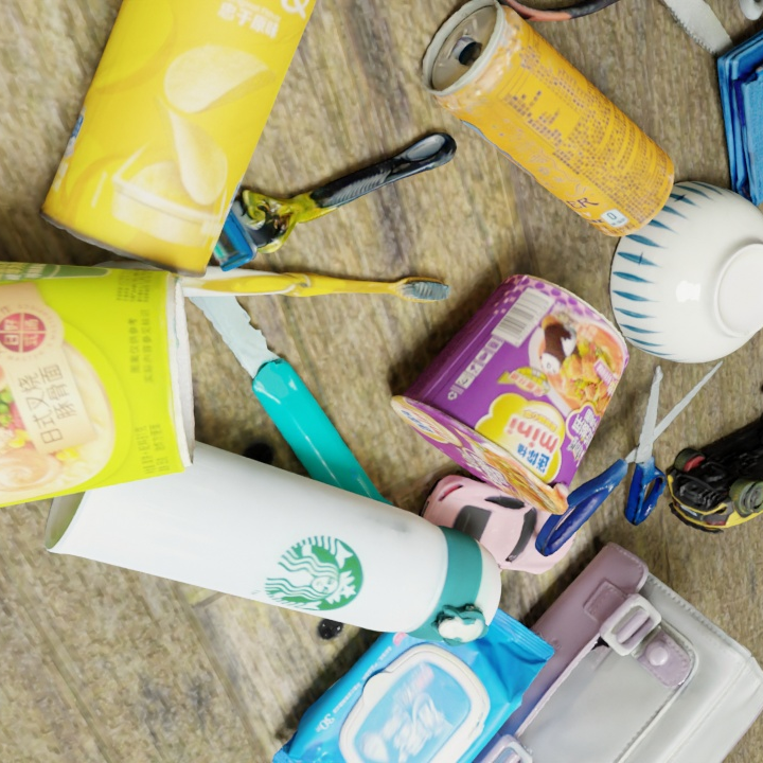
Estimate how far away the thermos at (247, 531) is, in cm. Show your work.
Opposite edges: (60, 500), (499, 606)
True size parallel to the image plane ≈ 22.6 cm
Size in the image = sqrt((499 - 60)^2 + (606 - 500)^2) = 452 px
Focal length ≈ 970 px
Distance from the camera = focal length * true size / size in the image = 970 * 22.6 / 452 = 48.5 cm
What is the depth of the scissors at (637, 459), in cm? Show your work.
Opposite edges: (721, 362), (536, 550)
True size parallel to the image plane ≈ 16.7 cm
Size in the image = sqrt((721 - 536)^2 + (550 - 362)^2) = 264 px
Distance from the camera = focal length * true size / size in the image = 970 * 16.7 / 264 = 61.4 cm
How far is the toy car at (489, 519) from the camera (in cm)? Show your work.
Opposite edges: (429, 495), (562, 558)
True size parallel to the image plane ≈ 9.2 cm
Size in the image = sqrt((562 - 429)^2 + (558 - 495)^2) = 147 px
Distance from the camera = focal length * true size / size in the image = 970 * 9.2 / 147 = 60.7 cm
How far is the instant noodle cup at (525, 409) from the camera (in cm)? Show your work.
Opposite edges: (589, 304), (464, 470)
True size parallel to the image plane ≈ 11.5 cm
Size in the image = sqrt((589 - 464)^2 + (470 - 304)^2) = 208 px
Distance from the camera = focal length * true size / size in the image = 970 * 11.5 / 208 = 53.6 cm
